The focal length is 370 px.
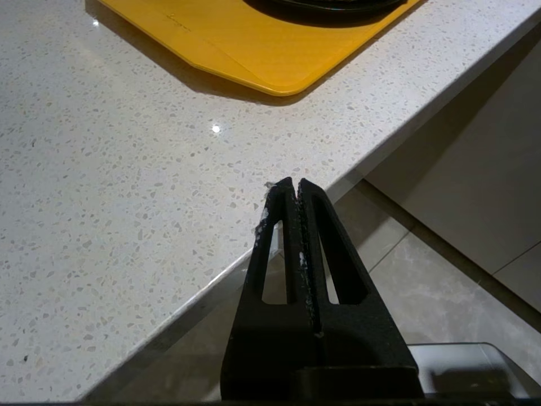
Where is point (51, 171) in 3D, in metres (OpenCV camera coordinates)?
(-0.156, -0.023, 0.255)

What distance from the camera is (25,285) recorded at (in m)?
0.210

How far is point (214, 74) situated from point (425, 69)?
0.183 metres

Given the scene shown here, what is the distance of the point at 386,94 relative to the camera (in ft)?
0.988

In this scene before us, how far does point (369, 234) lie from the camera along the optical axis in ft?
3.826

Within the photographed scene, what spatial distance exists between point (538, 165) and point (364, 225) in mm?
538

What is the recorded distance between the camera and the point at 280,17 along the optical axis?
1.160 feet

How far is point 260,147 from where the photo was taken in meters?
0.269

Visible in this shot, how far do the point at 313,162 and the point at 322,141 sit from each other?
0.022m

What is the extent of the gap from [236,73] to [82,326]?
20.6 cm

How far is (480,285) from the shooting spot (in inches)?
41.89

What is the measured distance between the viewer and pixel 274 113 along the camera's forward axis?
28.7 centimetres

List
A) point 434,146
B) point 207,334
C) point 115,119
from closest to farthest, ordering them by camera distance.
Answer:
point 115,119 → point 434,146 → point 207,334

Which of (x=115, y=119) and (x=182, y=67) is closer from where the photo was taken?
(x=115, y=119)

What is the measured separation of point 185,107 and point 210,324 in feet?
2.787

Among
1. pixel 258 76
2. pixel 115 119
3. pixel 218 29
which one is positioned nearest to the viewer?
pixel 115 119

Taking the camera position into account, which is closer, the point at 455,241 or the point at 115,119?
the point at 115,119

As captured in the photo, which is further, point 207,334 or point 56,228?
point 207,334

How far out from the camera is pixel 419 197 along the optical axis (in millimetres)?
1027

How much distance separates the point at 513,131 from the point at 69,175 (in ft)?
2.536

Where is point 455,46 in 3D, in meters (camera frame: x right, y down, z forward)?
(0.169, -0.144, 0.337)

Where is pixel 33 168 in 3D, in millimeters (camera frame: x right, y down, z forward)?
(-171, -25, 256)

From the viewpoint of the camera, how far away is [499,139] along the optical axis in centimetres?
74.3
